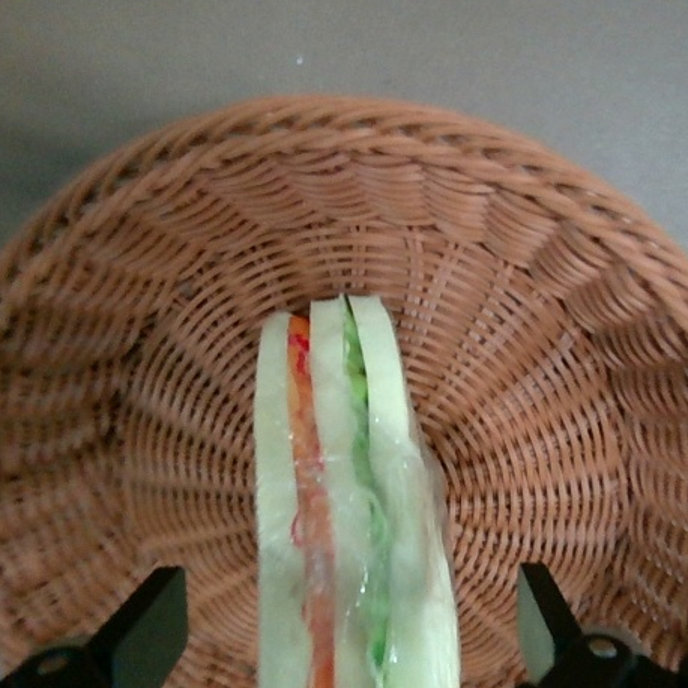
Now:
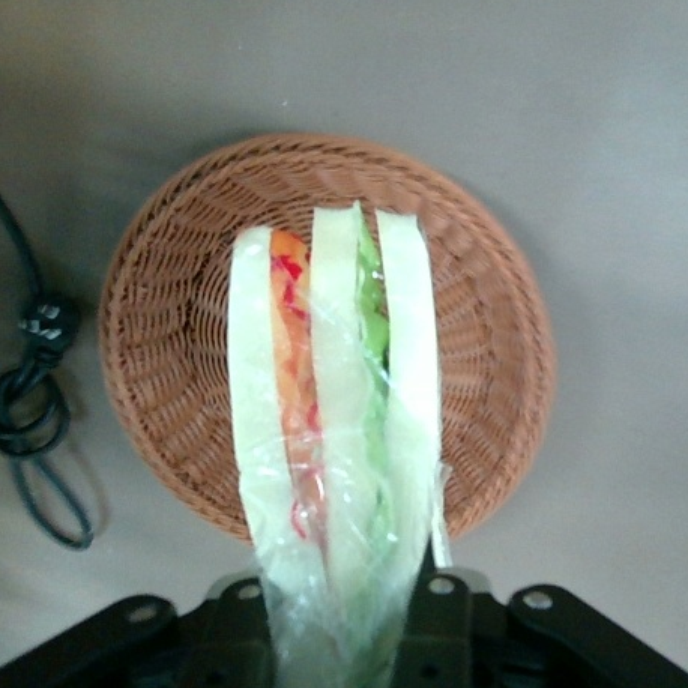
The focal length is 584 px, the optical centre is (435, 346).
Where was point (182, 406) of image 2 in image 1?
[94, 572]
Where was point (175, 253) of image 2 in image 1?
[88, 313]
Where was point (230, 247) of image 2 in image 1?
[191, 304]
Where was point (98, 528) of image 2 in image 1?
out of view
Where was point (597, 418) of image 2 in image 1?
out of view
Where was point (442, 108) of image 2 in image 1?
[572, 80]
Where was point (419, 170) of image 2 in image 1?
[565, 175]
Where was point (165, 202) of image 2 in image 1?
[65, 220]
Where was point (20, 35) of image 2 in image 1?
out of view
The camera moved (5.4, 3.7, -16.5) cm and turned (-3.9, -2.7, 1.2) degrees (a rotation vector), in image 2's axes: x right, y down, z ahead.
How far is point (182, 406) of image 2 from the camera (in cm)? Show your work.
In image 1: (94, 572)
Lens distortion: small
With the camera's turn undone = (94, 572) rotated by (3.9, 2.7, -1.2) degrees = (141, 529)
Disparity in y = 529 − 406 = 123 px
Pixels from centre = 529 − 346 = 183 px
Depth = (focal length × move down − pixels from centre × move ahead) ÷ disparity = (584 × 3.7 − 183 × (-16.5)) ÷ 123 = (2160.8 − (-3019.5)) ÷ 123 = 5180.3 ÷ 123 = 42.1 cm
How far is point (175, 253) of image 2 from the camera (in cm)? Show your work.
In image 1: (88, 313)
Lens distortion: small
With the camera's turn undone = (88, 313) rotated by (3.9, 2.7, -1.2) degrees = (121, 281)
Disparity in x = 121 − 175 = -54 px
Pixels from centre = 121 − 435 = -314 px
Depth = (focal length × move right − pixels from centre × move ahead) ÷ disparity = (584 × 5.4 − (-314) × (-16.5)) ÷ (-54) = (3153.6 − 5181) ÷ (-54) = -2027.4 ÷ (-54) = 37.5 cm
